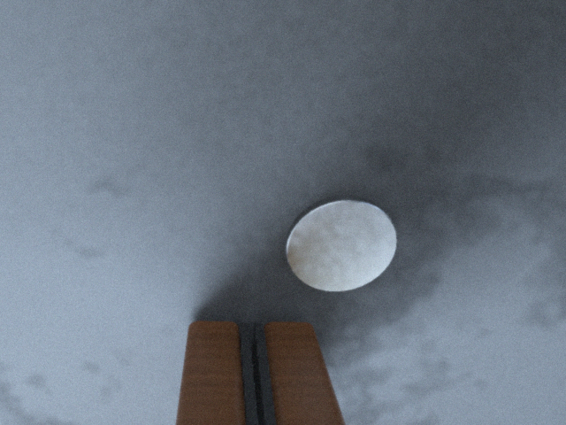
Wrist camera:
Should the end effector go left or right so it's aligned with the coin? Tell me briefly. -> I'm going with right.
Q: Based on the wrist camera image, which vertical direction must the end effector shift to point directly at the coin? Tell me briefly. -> I'd say up.
